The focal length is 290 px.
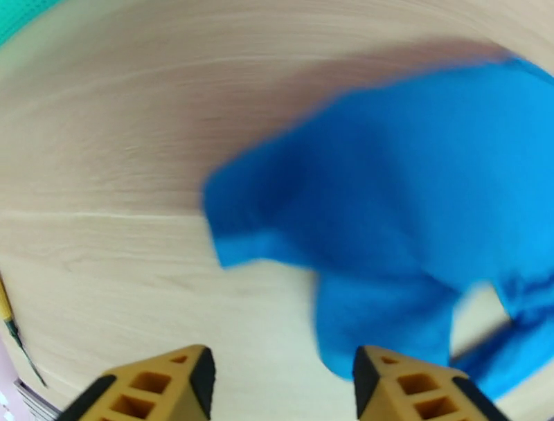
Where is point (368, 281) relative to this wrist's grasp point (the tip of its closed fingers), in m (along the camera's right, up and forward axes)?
(0.042, 0.015, 0.052)

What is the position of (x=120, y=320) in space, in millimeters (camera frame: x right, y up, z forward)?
(-117, -76, 176)

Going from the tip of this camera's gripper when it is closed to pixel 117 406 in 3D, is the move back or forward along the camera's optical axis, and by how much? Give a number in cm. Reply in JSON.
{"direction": "back", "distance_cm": 4.0}

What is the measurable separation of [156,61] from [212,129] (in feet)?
0.202

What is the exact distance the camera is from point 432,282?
137 millimetres

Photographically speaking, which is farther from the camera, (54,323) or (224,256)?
(54,323)

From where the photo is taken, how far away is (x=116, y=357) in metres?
0.184

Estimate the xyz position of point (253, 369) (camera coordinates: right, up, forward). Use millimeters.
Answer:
(-18, -100, 171)

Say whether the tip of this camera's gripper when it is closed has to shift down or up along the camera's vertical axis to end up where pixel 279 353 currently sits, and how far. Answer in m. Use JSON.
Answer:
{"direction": "down", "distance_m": 0.036}

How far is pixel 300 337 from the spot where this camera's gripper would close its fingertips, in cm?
7.7

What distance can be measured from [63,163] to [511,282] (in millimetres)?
321

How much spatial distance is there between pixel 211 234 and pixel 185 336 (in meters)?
0.074

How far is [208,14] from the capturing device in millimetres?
138

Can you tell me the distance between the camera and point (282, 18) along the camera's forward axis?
13.5cm

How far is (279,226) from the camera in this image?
147 mm

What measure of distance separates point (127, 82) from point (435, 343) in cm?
24.9

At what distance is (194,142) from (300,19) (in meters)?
0.093

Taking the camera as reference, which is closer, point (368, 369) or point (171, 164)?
point (368, 369)

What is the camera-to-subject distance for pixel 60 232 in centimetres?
17.1

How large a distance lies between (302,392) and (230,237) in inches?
4.64

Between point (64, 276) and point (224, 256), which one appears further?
point (64, 276)

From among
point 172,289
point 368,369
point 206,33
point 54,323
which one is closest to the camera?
point 368,369

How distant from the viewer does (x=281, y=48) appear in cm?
13.8

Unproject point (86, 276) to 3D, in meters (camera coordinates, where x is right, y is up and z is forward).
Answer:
(-0.144, -0.044, 0.174)

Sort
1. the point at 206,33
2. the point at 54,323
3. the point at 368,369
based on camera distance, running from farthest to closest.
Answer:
1. the point at 54,323
2. the point at 206,33
3. the point at 368,369

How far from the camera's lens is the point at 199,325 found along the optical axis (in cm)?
16.9

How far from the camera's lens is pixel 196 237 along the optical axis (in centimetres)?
15.9
